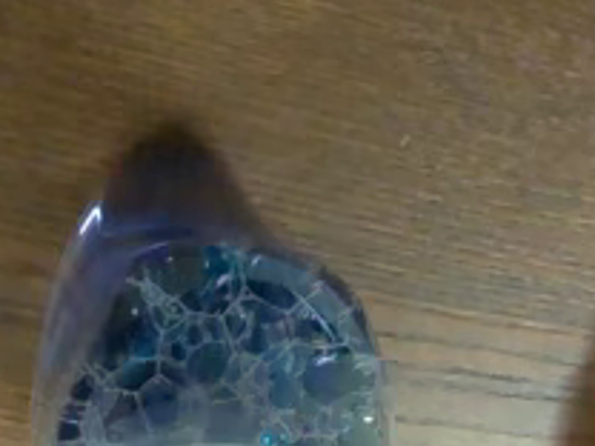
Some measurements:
Measured from the camera, the spot at pixel 336,64 is 205 millimeters away.
The image puts the spot at pixel 487,121 at a depth of 215 millimeters.
The image puts the spot at pixel 582,387 at a depth of 234 millimeters.
The camera is separated from the spot at pixel 21,441 by 205 millimeters.
In camera coordinates, the spot at pixel 218,58 has a depth of 200 millimeters.
The distance between the camera and the spot at pixel 484,58 comes out to 212 millimeters.
The camera sees the spot at pixel 81,1 at a depth of 191 millimeters.
Taking depth into account, the spot at pixel 21,441 and the spot at pixel 81,1 are 98 millimeters apart.
